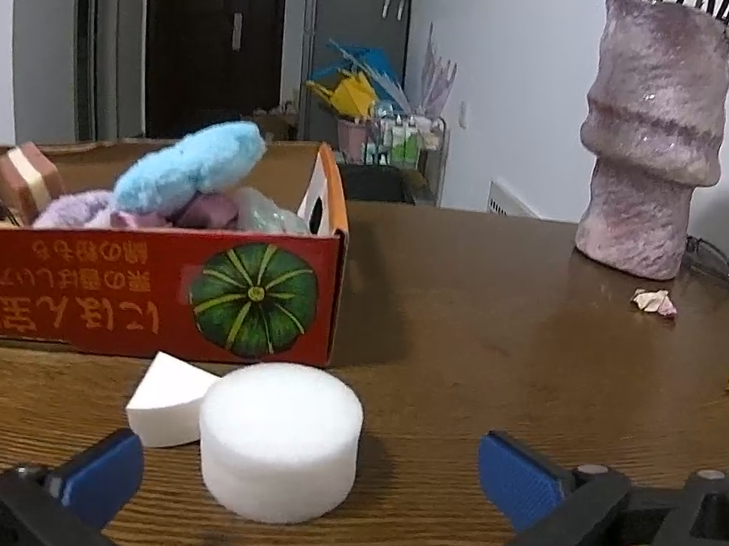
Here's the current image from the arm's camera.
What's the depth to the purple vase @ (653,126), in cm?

Depth: 36.7cm.

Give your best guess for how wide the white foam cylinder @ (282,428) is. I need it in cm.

Looks like 5.5cm.

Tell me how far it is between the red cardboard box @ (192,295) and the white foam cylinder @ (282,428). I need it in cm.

roughly 9.5cm

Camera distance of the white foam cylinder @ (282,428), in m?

The white foam cylinder @ (282,428) sits about 0.184m away.

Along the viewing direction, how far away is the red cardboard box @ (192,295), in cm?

25.3cm.

